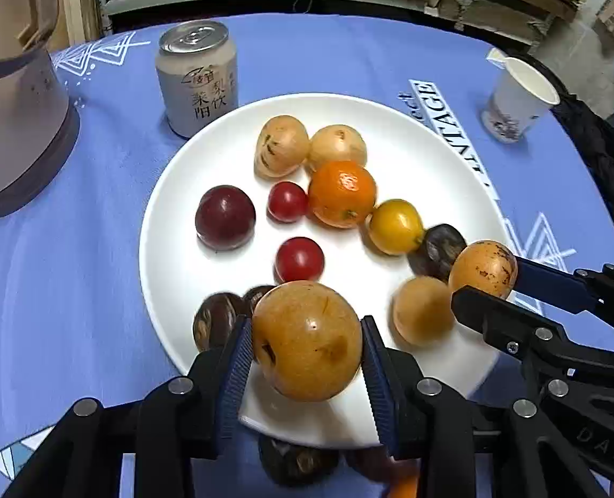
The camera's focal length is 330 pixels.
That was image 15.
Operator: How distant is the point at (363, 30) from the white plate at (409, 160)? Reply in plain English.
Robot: 10.0 in or so.
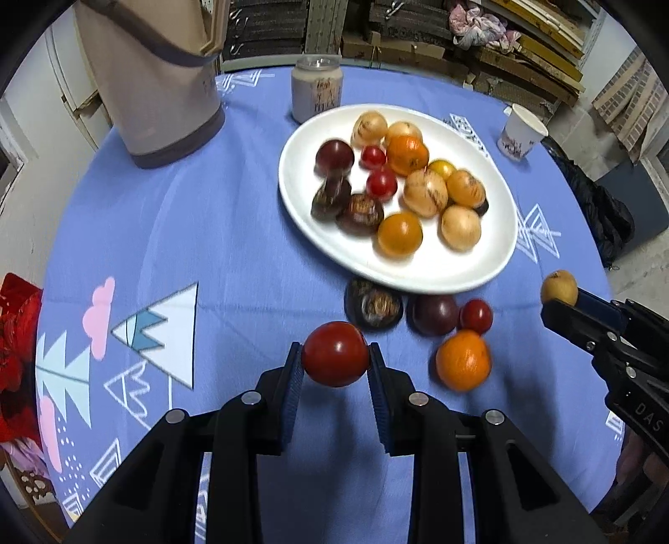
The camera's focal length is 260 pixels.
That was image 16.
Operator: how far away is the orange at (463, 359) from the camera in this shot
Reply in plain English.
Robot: Roughly 6.6 in from the viewpoint.
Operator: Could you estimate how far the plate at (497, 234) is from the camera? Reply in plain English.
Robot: Roughly 9.2 in from the viewpoint.
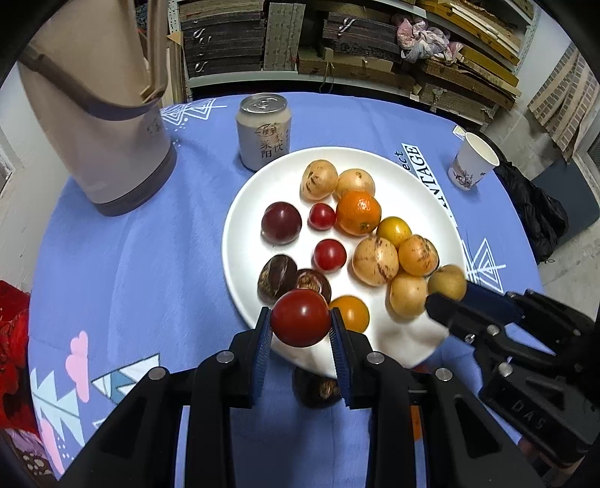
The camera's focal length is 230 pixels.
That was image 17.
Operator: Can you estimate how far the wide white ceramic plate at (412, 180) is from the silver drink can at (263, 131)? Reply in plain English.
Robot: Just about 7.6 in.
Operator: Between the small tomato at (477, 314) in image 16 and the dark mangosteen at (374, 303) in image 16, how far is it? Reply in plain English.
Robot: Roughly 3.6 in in a straight line.
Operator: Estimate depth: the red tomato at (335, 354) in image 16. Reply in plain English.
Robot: I'd say 4.1 in.
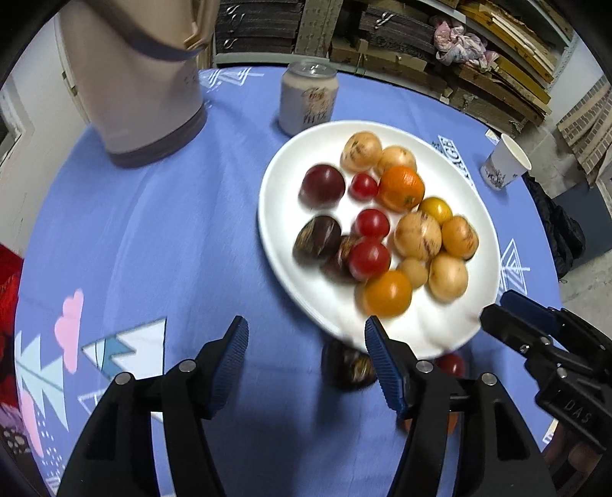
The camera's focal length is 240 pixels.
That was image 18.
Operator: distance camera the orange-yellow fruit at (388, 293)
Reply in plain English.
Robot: Its depth is about 6.3 in.
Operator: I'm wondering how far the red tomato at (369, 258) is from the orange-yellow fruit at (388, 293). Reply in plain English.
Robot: About 1.2 in.
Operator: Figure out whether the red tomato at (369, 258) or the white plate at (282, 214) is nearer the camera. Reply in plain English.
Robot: The red tomato, it seems.
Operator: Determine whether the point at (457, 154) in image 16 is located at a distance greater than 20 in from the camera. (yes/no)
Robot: No
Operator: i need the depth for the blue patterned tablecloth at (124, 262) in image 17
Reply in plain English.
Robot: Somewhere near 8.5 in.
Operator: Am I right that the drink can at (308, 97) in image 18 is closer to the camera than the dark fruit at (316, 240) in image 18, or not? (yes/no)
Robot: No
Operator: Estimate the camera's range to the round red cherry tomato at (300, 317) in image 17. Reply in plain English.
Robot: It's roughly 4.1 in from the lens.
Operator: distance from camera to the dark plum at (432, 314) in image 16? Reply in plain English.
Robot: 7.2 in from the camera.
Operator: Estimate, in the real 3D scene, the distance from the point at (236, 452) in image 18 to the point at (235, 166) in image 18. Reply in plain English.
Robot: That's roughly 10.8 in.
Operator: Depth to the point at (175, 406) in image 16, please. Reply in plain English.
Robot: Around 6.7 in.
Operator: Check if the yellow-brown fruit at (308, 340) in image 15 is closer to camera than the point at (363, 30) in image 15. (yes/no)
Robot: Yes
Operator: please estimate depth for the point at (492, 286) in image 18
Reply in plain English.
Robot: Looks like 7.3 in.
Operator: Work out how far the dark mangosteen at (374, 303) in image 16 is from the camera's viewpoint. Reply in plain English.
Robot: 7.6 in, roughly.
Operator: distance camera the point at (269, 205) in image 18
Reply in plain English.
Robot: Approximately 7.2 in.
